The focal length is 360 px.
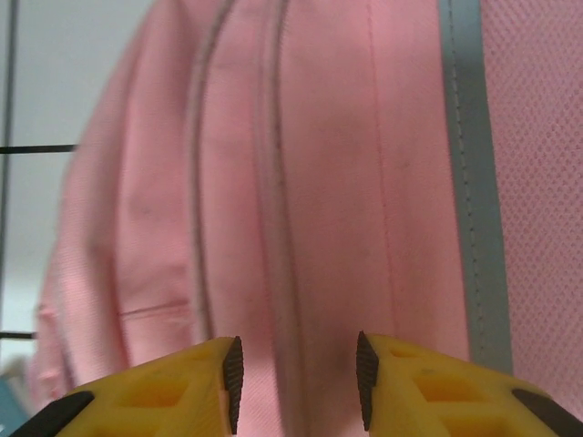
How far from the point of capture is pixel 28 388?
0.180 meters

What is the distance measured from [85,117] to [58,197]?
0.045m

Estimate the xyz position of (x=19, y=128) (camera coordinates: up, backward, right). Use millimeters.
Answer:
(52, -197, -150)

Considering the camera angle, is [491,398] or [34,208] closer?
[491,398]

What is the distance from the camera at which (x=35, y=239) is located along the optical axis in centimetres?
19.1

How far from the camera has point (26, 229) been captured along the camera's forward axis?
0.630 feet

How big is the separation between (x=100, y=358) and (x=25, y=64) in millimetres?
180

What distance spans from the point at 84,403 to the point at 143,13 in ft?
0.652

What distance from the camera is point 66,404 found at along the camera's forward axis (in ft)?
0.198

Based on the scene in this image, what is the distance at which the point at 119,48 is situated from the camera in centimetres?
19.2

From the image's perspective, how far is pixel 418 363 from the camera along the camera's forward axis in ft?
0.237

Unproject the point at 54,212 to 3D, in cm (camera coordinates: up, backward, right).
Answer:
(0.5, -19.1, -12.7)

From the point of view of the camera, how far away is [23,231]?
0.192 meters

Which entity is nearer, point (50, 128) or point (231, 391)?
point (231, 391)

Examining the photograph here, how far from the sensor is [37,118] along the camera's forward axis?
19.5cm

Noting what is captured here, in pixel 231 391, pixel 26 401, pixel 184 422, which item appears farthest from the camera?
pixel 26 401

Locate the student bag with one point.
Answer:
(365,164)
